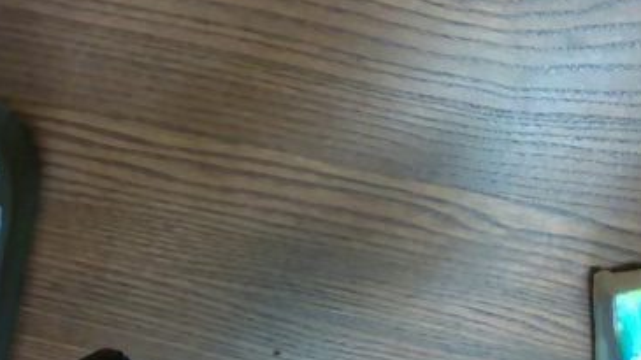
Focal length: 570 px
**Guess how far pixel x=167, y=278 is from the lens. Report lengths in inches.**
Its depth is about 11.3 in.

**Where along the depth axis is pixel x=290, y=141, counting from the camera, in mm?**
The camera is 268 mm from pixel x=290, y=141.

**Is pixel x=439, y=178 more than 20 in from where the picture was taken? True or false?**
False

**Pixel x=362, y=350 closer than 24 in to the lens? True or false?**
True

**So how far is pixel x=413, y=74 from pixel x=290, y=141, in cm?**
It comes to 6.4 cm.

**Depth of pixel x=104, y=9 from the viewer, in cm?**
About 27.1 cm.

